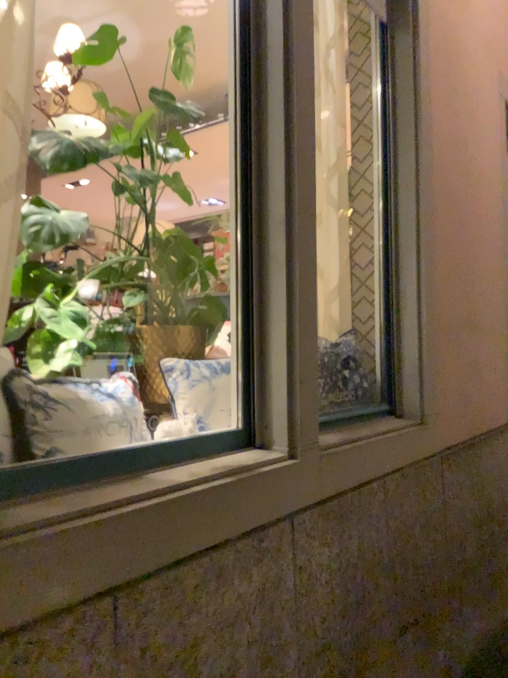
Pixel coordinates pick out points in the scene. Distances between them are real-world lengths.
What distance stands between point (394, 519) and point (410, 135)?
1665 mm

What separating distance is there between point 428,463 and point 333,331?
30.4 inches

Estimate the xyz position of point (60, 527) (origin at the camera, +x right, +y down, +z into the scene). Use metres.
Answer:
(-0.34, 0.35, 1.00)

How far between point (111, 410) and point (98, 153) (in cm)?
73

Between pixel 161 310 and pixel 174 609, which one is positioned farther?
pixel 161 310

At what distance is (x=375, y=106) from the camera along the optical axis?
2.64 metres

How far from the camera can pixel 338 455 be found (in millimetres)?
1824

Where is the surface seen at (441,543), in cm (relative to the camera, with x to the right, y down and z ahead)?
(84, 93, 250)

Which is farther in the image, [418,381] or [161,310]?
[418,381]

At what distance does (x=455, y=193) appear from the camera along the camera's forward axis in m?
3.00

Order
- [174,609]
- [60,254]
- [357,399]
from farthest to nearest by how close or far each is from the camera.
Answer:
[357,399] → [60,254] → [174,609]

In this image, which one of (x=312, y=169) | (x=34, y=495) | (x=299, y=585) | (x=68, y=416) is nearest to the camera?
(x=34, y=495)

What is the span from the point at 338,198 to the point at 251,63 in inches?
47.2

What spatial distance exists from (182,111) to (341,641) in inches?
65.5

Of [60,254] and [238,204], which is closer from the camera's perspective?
[238,204]

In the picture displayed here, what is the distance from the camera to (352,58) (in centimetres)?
277

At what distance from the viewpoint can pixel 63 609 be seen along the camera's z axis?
39.0 inches

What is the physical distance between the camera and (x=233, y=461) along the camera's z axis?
1502 millimetres

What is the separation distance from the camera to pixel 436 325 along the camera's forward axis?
265 centimetres

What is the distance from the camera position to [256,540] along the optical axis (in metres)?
1.44

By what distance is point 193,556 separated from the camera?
4.13 feet

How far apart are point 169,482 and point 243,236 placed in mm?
805

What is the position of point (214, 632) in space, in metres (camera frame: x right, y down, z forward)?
(-0.09, 0.68, 1.28)
